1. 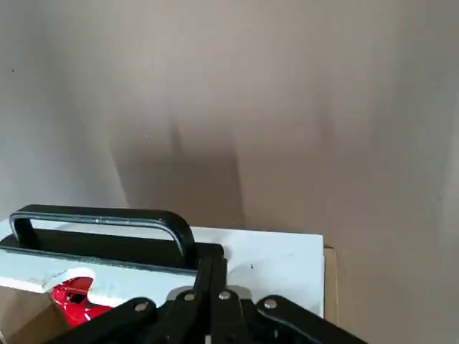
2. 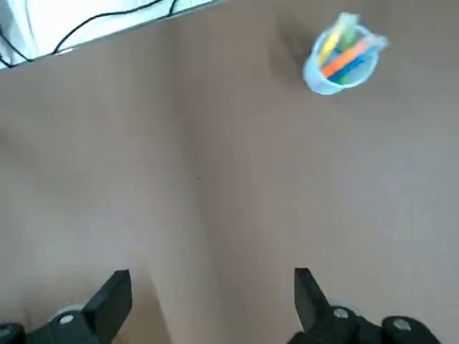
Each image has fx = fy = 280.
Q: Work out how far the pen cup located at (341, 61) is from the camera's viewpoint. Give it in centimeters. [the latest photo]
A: Around 41.7 centimetres.
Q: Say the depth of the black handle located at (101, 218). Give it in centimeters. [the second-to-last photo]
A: Around 17.1 centimetres.
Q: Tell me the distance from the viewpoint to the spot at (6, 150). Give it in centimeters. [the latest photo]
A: Around 57.0 centimetres.
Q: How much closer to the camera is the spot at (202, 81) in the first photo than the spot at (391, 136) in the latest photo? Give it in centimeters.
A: 20.8 centimetres.
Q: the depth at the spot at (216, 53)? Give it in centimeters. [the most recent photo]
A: Around 50.6 centimetres.
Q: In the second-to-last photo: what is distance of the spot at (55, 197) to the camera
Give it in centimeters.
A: Around 44.2 centimetres.
